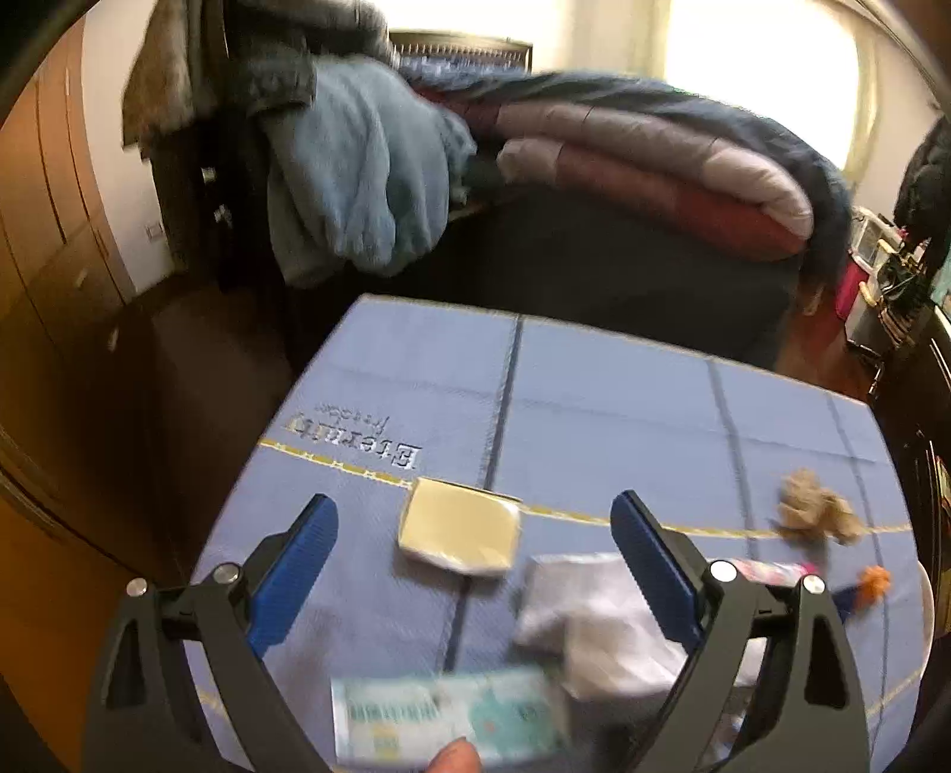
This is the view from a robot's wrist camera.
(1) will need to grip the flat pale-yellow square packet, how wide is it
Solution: 2.1in
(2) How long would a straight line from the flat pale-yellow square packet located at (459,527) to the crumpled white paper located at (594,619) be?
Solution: 2.8in
